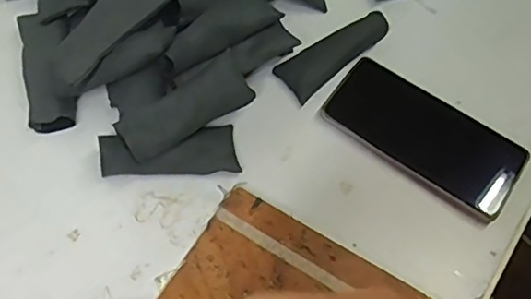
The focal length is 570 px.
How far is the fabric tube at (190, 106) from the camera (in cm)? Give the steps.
Opposite edges: (115, 128), (236, 66)
Real size ≈ 10.3 cm
Apparent size = √((236 - 115)² + (128 - 66)²) = 136 px
Distance = focal length × real size / apparent size = 570 × 10.3 / 136 = 43.2 cm
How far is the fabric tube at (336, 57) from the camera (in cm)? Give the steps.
Opposite edges: (289, 88), (380, 12)
Real size ≈ 10.2 cm
Apparent size = √((380 - 289)² + (88 - 12)²) = 119 px
Distance = focal length × real size / apparent size = 570 × 10.2 / 119 = 48.9 cm
